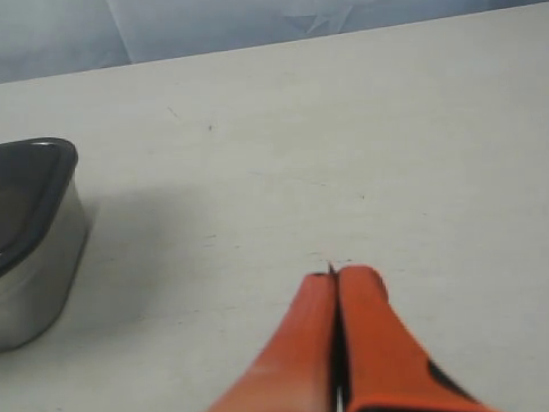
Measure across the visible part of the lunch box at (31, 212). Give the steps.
Actual size ≈ 13.5 cm
Edge pixels: (31, 140), (31, 341)
Size in the image = 341 - 140 = 201 px
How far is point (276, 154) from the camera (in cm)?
47.7
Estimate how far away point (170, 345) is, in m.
0.327
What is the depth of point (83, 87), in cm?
62.7
